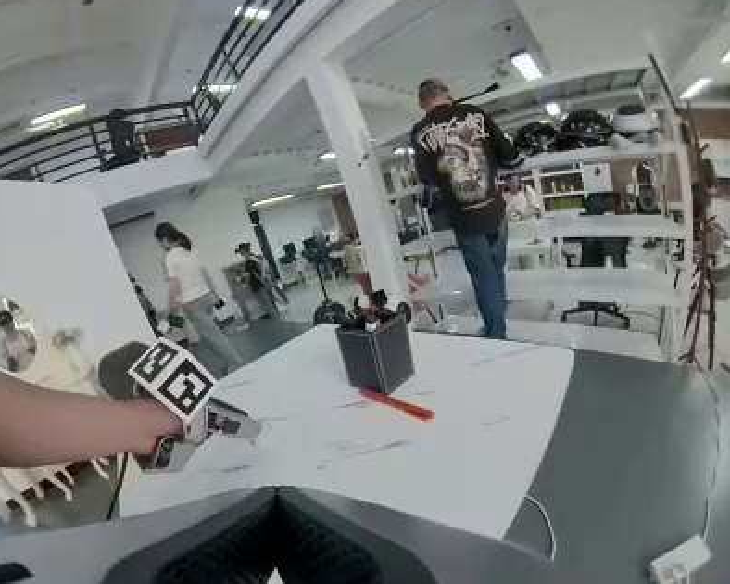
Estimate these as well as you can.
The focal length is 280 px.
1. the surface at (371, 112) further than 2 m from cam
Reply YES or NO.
YES
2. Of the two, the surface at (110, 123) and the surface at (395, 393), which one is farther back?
the surface at (110, 123)
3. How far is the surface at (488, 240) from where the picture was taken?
1.68 m
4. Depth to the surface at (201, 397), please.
0.27 m
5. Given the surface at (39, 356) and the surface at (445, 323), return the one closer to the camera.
the surface at (39, 356)
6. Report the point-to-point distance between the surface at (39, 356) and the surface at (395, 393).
2.36 m
